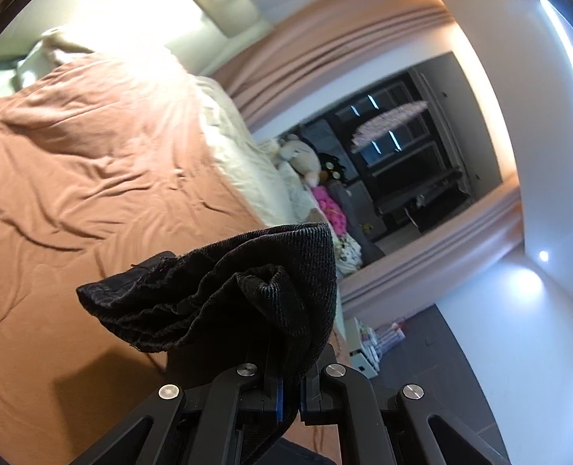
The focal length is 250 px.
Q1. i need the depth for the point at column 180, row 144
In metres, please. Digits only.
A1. 0.73

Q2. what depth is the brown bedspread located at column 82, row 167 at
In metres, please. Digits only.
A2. 0.39

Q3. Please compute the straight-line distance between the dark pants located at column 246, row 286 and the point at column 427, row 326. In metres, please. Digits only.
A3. 2.33

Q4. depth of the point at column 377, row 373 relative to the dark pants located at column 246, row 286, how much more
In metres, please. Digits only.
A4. 1.64

